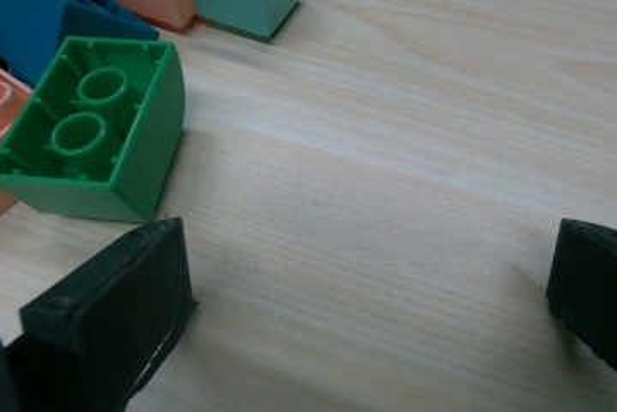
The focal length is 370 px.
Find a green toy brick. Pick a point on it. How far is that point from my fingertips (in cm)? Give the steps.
Where the fingertips would meet: pixel (364, 227), depth ≈ 11.2 cm
Green toy brick: pixel (83, 158), depth ≈ 9.2 cm
Ahead = object depth - fingertip depth = 9.2 - 11.2 = -2.0 cm
Right of the fingertips ≈ -7.2 cm
Down from the fingertips ≈ -1.8 cm
Distance = √(ahead² + right² + down²) = √((-2.0)² + (-7.2)² + (-1.8)²) = 7.7 cm
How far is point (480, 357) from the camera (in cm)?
9.0
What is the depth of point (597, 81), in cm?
13.1
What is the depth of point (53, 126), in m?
0.102
